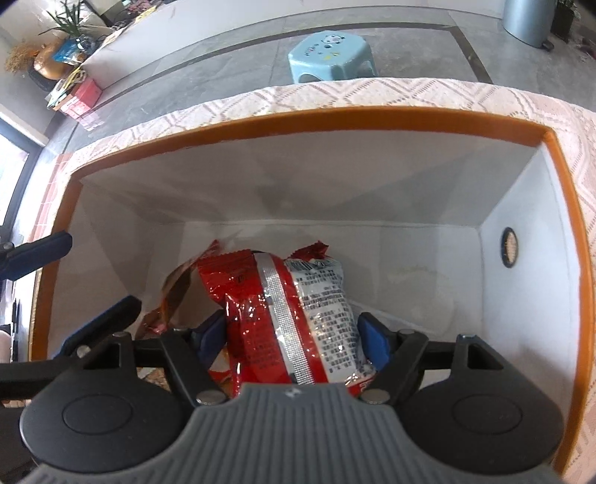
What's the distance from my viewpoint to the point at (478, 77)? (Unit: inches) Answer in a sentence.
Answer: The distance between the lens and the point at (478, 77) is 25.5 inches.
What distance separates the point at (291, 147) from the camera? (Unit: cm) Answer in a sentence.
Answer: Relative to the camera, the point at (291, 147) sits at a depth of 12.5 centimetres.
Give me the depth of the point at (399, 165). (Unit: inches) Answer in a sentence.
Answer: The range from the camera to the point at (399, 165) is 4.9 inches.
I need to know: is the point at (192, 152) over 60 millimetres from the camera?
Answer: Yes
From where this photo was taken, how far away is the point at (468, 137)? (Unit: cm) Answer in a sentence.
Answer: Along the camera's viewing axis, the point at (468, 137) is 9.3 centimetres out.
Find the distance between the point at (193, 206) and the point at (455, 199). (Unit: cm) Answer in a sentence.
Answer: The vector from the point at (193, 206) to the point at (455, 199) has a length of 18.6 centimetres.
